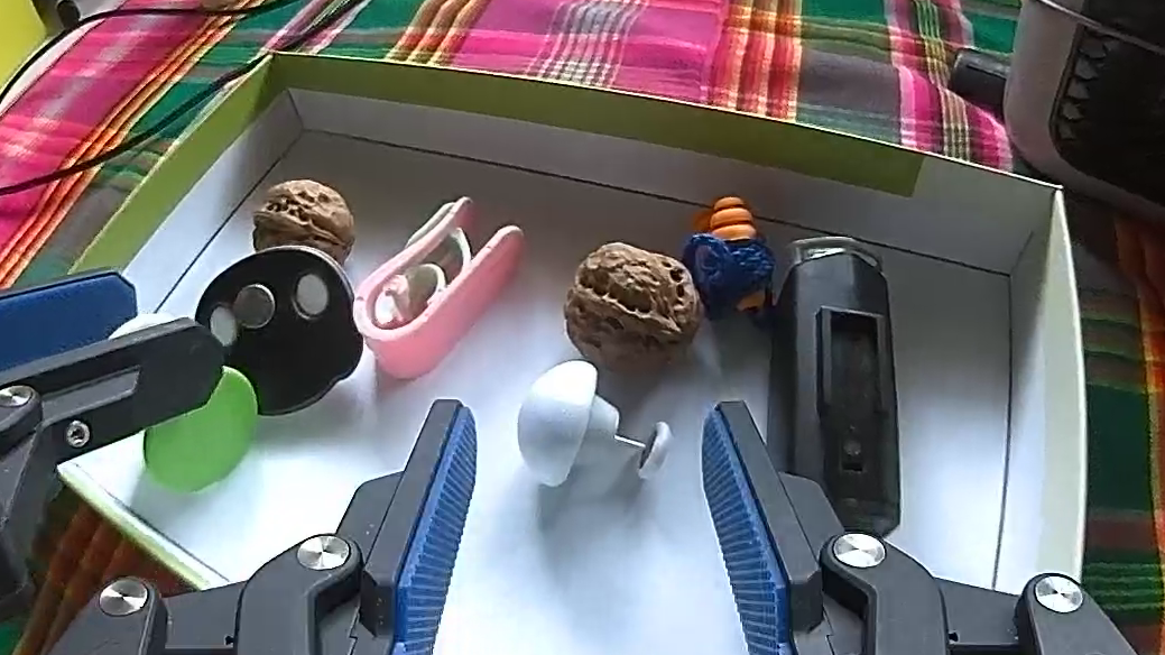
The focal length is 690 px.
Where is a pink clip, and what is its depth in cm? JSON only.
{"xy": [447, 301], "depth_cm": 15.8}
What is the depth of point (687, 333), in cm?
14.7
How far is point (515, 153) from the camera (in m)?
0.203
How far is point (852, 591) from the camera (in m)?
0.071
